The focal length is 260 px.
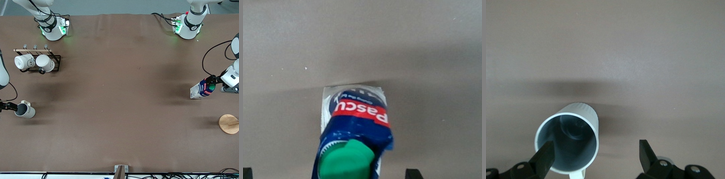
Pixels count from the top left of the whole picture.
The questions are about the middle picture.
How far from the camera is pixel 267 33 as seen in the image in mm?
318

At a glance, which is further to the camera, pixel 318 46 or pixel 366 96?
pixel 318 46

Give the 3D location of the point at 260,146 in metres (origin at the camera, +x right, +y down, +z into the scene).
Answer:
(-0.139, 0.077, 0.345)

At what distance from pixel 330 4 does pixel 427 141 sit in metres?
0.225

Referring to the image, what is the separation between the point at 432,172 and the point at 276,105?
23.5cm

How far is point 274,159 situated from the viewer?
1.152 ft

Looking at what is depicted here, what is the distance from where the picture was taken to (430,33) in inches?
13.18

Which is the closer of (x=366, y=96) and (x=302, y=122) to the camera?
(x=366, y=96)

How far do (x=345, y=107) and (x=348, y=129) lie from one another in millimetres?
20

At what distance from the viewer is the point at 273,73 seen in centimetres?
32.8

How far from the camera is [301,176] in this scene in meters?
0.359

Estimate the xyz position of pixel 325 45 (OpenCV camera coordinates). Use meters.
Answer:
(-0.047, -0.057, 0.326)

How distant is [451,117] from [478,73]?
69mm

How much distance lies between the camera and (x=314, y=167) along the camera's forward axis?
0.529 feet

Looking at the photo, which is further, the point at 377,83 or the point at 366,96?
the point at 377,83

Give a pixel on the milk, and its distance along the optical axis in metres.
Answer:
[352,124], 0.167 metres

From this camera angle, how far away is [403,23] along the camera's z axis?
1.081 ft

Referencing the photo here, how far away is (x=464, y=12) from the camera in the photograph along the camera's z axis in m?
0.333
